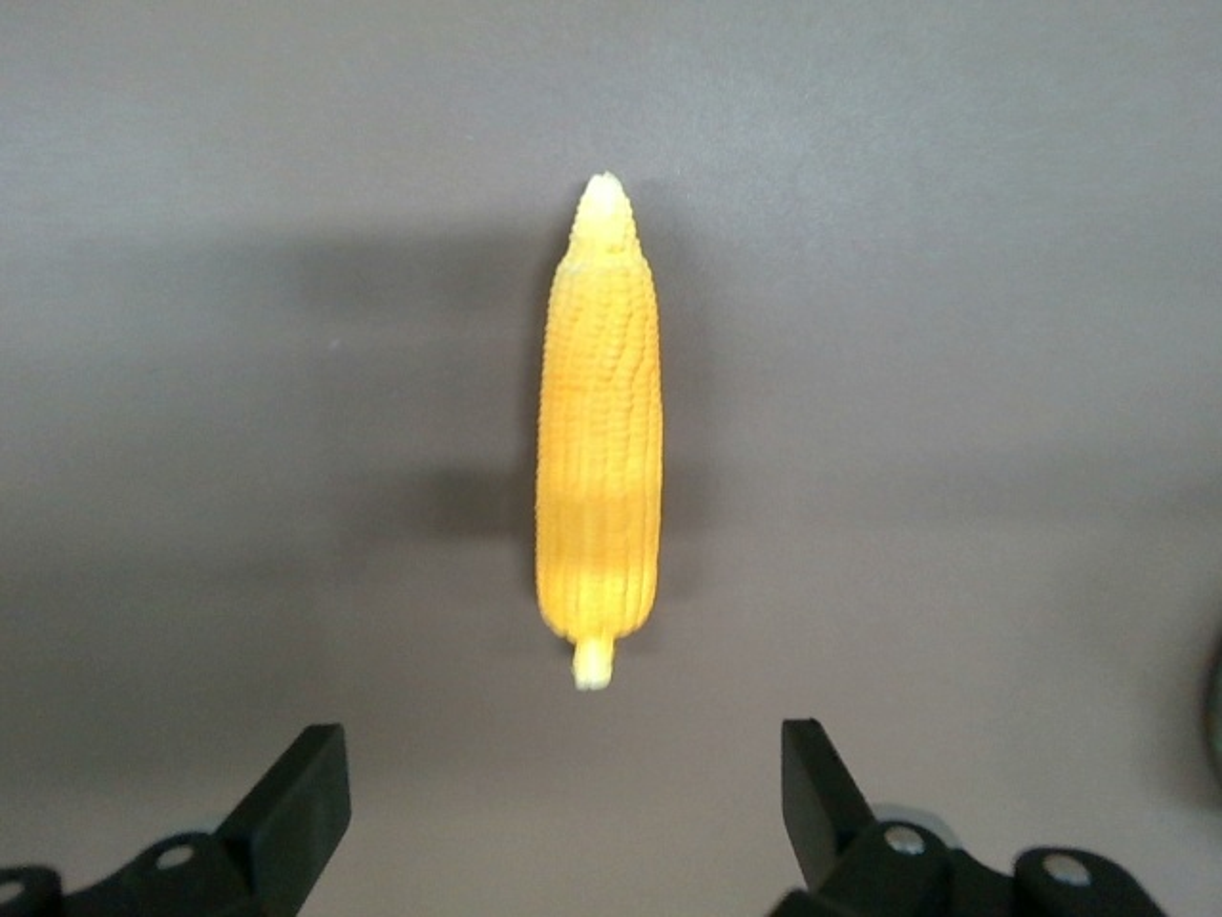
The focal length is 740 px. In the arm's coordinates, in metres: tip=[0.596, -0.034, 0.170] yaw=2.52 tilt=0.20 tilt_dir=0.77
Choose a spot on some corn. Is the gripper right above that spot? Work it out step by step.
Corn: at (600, 402)
Going straight down, the gripper lands at: (595, 521)
Gap right in the picture: about 0.002 m
Gap up in the picture: about 0.045 m
Picture right, in the arm's axes = (cos(yaw), sin(yaw)) = (cos(2.52), sin(2.52)) = (-0.813, 0.582)
Picture up, in the arm's axes = (-sin(yaw), cos(yaw)) = (-0.582, -0.813)
Move = gap right * picture right + gap up * picture up = 0.002 * (-0.813, 0.582) + 0.045 * (-0.582, -0.813) = (-0.028, -0.035) m
New position = tip + move = (0.596, -0.034) + (-0.028, -0.035) = (0.568, -0.069) m
Length of the move = sqrt((-0.028)^2 + (-0.035)^2) = 0.045 m
Lined up (within 0.02 m)? 0.045 >= 0.02, so no
